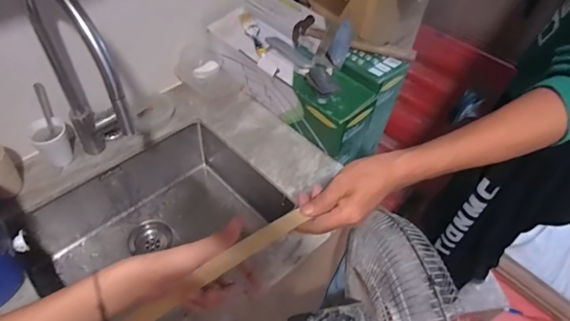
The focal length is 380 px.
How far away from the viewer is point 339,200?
445mm

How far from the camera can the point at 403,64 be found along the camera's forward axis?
0.882 metres

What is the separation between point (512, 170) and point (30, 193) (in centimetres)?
99.5

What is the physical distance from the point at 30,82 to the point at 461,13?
1324 millimetres

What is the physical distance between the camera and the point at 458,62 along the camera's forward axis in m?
1.452

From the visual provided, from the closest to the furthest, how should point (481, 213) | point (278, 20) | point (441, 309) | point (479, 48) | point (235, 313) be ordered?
point (441, 309)
point (235, 313)
point (481, 213)
point (278, 20)
point (479, 48)

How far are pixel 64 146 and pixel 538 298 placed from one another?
5.753ft

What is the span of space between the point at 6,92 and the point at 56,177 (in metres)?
0.196

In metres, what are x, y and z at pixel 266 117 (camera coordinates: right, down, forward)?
(-0.050, -0.106, 0.964)

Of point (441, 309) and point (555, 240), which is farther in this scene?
point (555, 240)

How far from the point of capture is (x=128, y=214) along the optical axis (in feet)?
3.223

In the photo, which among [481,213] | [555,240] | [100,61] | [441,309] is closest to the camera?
[441,309]

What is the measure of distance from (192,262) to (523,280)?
5.356 feet

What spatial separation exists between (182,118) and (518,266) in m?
1.468

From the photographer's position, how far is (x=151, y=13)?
34.18 inches

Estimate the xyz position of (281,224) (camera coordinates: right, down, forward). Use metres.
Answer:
(-0.006, 0.076, 0.444)

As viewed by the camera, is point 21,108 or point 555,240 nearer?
point 21,108

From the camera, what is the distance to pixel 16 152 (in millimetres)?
787

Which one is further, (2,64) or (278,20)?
(278,20)

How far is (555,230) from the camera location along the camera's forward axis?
1655 millimetres

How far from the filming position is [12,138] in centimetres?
77.4

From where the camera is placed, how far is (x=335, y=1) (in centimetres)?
100.9

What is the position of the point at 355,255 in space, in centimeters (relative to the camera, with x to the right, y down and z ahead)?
(11.9, 16.6, 65.2)
